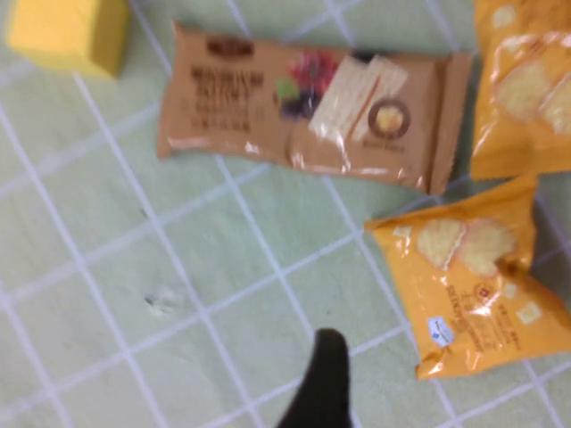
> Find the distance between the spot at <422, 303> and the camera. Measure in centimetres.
about 23.2 centimetres
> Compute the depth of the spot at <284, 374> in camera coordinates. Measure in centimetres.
about 25.5 centimetres
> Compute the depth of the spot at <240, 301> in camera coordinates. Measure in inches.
about 10.0 inches
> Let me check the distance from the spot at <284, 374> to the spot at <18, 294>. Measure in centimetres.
about 13.1 centimetres
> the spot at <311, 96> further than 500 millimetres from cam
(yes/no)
no
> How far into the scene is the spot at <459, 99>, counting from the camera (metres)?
about 0.243 metres
